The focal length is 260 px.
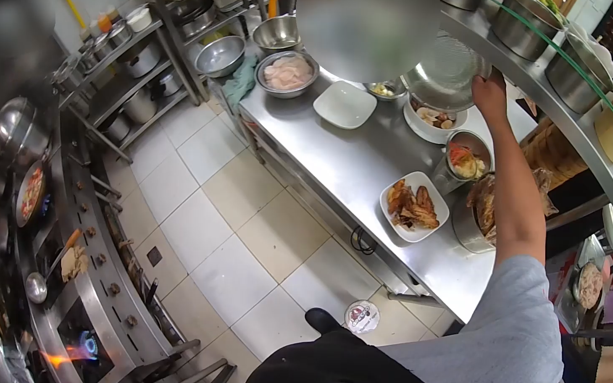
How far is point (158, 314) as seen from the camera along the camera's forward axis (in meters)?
1.16

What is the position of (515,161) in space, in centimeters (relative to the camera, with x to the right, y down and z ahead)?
(33.9, -4.9, 31.6)

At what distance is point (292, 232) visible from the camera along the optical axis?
1.46 metres

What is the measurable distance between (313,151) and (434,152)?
92.8 centimetres

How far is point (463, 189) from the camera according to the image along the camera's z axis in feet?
1.94

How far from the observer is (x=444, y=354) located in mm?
197

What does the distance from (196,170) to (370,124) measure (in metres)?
1.38

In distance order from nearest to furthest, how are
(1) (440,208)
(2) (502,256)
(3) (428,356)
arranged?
(3) (428,356)
(2) (502,256)
(1) (440,208)

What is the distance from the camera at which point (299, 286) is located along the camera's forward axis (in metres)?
1.37

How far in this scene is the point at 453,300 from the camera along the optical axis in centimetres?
52.4

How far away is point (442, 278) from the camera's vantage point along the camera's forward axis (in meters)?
0.56

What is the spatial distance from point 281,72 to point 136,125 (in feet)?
5.12

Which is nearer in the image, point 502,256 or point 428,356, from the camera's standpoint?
point 428,356

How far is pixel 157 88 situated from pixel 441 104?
70.64 inches

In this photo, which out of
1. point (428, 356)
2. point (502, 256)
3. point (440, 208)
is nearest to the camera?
point (428, 356)

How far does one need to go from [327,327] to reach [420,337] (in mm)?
577

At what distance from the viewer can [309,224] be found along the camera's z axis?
1444mm

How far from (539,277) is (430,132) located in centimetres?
54.2

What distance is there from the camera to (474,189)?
463 millimetres

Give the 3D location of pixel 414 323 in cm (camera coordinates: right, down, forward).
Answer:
(61.3, 77.1, 126.4)

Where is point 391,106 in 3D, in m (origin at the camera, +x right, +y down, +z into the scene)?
(0.249, -0.254, 0.708)

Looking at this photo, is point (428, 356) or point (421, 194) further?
point (421, 194)
